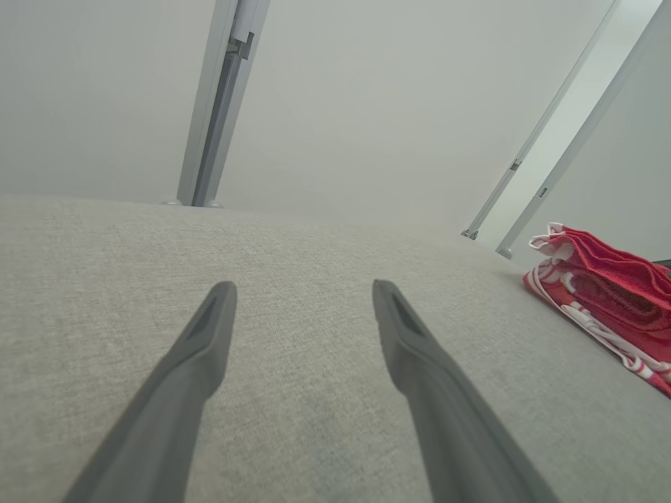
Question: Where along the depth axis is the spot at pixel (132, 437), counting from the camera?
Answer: Roughly 2.1 inches from the viewpoint.

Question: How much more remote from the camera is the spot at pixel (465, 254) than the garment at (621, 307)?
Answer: Approximately 4.1 inches.

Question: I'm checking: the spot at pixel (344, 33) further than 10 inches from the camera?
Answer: Yes

